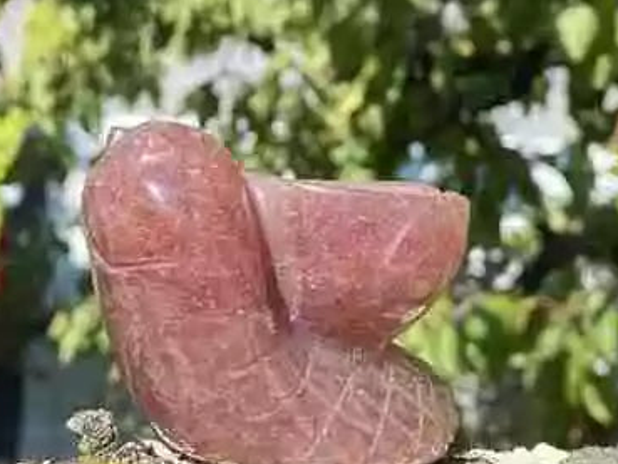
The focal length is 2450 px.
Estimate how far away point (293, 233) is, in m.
0.369
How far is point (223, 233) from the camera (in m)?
0.359
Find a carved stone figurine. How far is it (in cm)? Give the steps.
Position in the image: (270, 305)
Edges: (86, 181), (454, 429)
Span in the image = sqrt((454 - 86)^2 + (429 - 181)^2) = 444 px
Actual span: about 6.6 cm
Depth = focal length * actual span / span in the image = 2450 * 6.6 / 444 = 36.4 cm
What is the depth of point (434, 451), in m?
0.371
